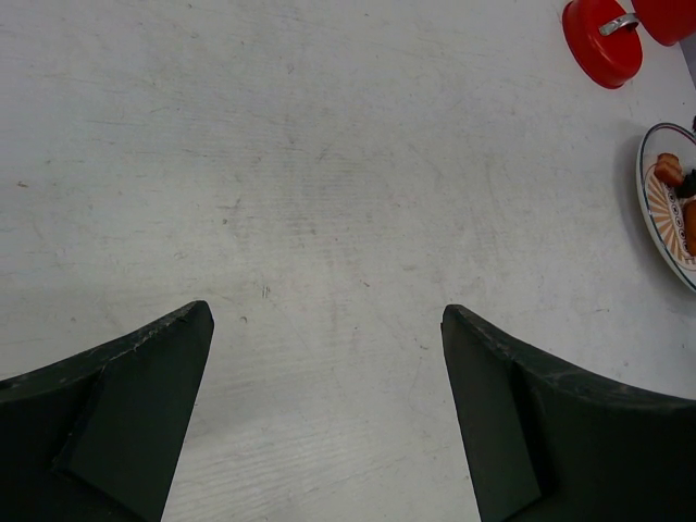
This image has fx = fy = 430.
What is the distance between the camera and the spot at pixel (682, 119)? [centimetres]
It's roughly 54.0 centimetres from the lens.
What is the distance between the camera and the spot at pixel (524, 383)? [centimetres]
It's roughly 8.2 centimetres from the lens.
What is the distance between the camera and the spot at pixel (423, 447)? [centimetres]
It's roughly 26.4 centimetres from the lens.
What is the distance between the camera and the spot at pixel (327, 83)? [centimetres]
It's roughly 29.4 centimetres from the lens.
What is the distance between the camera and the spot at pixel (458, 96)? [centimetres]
It's roughly 35.3 centimetres from the lens.
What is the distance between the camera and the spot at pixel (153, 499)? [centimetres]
It's roughly 10.6 centimetres from the lens.
